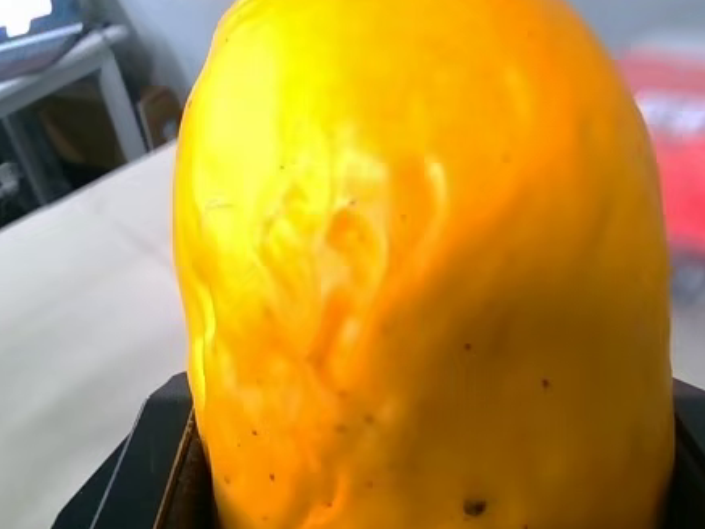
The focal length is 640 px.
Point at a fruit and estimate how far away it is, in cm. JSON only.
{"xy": [420, 237], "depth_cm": 5.4}
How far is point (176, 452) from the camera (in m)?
0.067
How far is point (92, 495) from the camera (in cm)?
6.3
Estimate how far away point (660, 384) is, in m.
0.062
